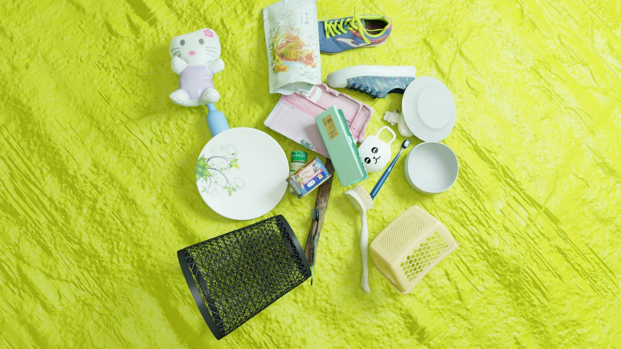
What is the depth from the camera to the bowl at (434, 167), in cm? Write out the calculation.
Opposite edges: (404, 167), (458, 167)
Real size across the line of sight: about 13.8 cm
Apparent size = 458 - 404 = 54 px
Focal length: about 450 px
Depth = focal length * real size / apparent size = 450 * 13.8 / 54 = 115.0 cm
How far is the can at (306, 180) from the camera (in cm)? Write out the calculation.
Opposite edges: (292, 189), (325, 166)
Real size across the line of sight: about 9.8 cm
Apparent size = sqrt((325 - 292)^2 + (189 - 166)^2) = 40 px
Depth = focal length * real size / apparent size = 450 * 9.8 / 40 = 110.2 cm
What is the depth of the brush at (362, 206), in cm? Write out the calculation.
Opposite edges: (351, 189), (369, 292)
Real size across the line of sight: about 26.2 cm
Apparent size = sqrt((369 - 351)^2 + (292 - 189)^2) = 105 px
Depth = focal length * real size / apparent size = 450 * 26.2 / 105 = 112.3 cm
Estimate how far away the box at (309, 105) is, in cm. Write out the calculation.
Opposite edges: (279, 97), (363, 140)
Real size across the line of sight: about 23.7 cm
Apparent size = sqrt((363 - 279)^2 + (140 - 97)^2) = 94 px
Depth = focal length * real size / apparent size = 450 * 23.7 / 94 = 113.5 cm
